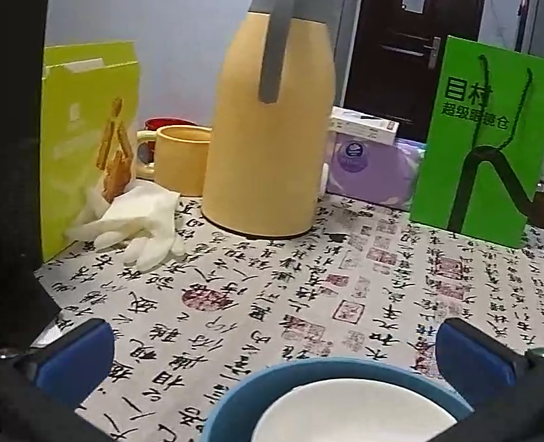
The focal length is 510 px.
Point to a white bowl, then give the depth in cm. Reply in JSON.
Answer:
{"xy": [350, 428], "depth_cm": 24.7}

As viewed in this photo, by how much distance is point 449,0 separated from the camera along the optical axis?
4.44 meters

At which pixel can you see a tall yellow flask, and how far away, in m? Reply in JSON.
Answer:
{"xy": [272, 121], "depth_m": 0.541}

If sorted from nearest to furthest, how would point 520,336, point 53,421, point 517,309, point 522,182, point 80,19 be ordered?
point 53,421 → point 520,336 → point 517,309 → point 522,182 → point 80,19

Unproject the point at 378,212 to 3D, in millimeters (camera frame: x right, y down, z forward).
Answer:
(159, -12, 741)

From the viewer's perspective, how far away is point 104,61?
0.51 meters

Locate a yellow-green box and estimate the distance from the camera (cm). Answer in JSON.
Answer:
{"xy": [83, 155], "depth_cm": 48.6}

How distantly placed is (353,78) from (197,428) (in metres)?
5.01

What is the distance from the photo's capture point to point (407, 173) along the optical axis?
0.74 m

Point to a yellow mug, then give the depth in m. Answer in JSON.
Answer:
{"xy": [178, 158], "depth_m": 0.668}

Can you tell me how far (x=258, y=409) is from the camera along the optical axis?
247 millimetres

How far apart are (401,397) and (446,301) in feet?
0.91

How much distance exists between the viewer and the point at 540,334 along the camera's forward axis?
0.46 metres

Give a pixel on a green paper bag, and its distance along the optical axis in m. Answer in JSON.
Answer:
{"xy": [488, 148], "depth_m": 0.659}

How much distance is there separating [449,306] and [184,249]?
0.28 m

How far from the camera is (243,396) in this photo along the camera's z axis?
9.59 inches

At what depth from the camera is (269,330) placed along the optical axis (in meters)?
0.42

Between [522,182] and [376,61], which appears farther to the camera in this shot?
[376,61]

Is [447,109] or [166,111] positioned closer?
[447,109]

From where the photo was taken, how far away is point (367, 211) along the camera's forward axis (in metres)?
0.73

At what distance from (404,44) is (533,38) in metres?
2.08

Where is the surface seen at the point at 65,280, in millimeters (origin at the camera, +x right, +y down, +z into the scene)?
(-188, 56, 433)

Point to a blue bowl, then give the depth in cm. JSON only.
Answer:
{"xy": [235, 415], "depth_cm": 23.4}
